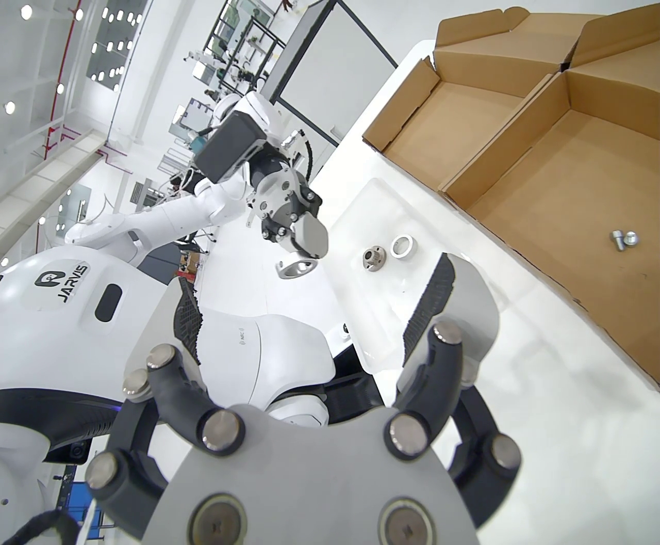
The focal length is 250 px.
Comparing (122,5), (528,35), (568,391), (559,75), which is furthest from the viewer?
(122,5)

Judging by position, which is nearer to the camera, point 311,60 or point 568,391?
point 568,391

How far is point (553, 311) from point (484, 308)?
300mm

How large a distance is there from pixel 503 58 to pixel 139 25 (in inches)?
269.67

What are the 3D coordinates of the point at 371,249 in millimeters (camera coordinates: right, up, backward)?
(117, 30, -511)

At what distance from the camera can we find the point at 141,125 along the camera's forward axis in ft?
17.753

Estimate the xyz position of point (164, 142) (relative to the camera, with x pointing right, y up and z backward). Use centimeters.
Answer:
(-348.5, 281.8, -569.0)

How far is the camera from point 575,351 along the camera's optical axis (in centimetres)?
24.0

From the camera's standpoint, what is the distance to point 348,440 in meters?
0.057

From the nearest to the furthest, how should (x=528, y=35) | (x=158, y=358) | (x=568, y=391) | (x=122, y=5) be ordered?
1. (x=158, y=358)
2. (x=568, y=391)
3. (x=528, y=35)
4. (x=122, y=5)

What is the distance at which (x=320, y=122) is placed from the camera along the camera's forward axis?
0.991 meters

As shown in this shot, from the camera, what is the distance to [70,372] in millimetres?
293

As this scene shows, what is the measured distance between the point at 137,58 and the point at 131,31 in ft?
1.483

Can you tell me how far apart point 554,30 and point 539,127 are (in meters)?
0.333

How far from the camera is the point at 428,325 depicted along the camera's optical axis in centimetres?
8.0

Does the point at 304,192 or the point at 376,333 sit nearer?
the point at 304,192

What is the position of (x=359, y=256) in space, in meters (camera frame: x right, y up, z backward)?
(0.103, 0.017, -0.580)

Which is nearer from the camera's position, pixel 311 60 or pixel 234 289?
pixel 311 60

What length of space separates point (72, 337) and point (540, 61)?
732 mm

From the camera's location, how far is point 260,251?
9.739 ft

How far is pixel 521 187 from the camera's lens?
1.108 ft

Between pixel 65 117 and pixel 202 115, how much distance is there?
3.017 m

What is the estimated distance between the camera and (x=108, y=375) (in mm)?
320
